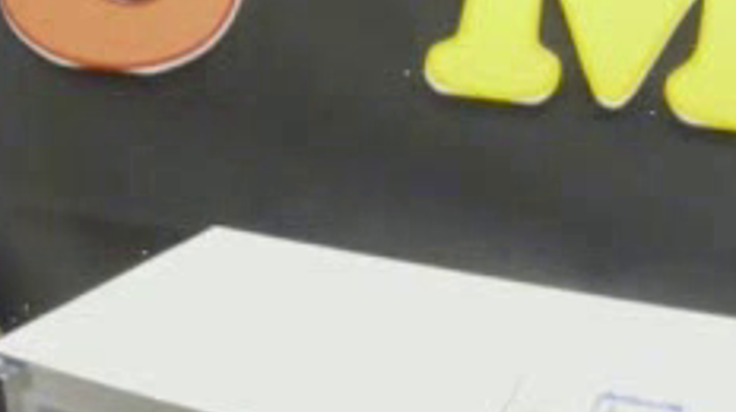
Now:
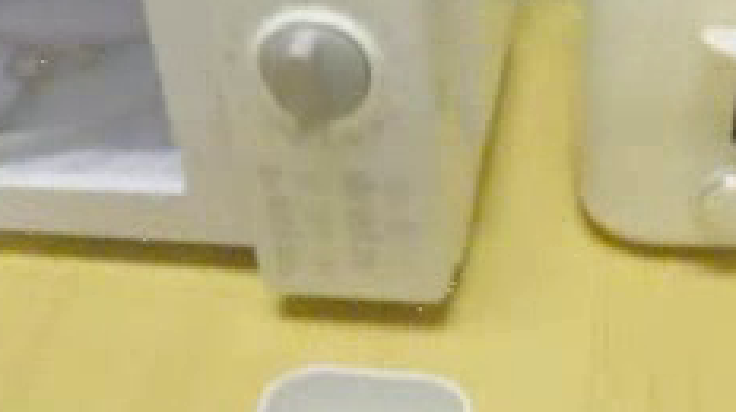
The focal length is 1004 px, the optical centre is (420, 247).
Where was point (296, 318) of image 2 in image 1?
out of view
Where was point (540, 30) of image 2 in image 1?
out of view
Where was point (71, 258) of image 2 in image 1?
out of view
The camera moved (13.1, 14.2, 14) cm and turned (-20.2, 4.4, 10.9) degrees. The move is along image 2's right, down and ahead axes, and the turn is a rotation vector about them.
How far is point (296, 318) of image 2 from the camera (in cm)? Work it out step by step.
Match in image 1: out of view, so can't triangulate
Estimated depth ≈ 41.7 cm
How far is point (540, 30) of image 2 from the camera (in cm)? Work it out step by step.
Match in image 1: out of view, so can't triangulate
Estimated depth ≈ 62.1 cm
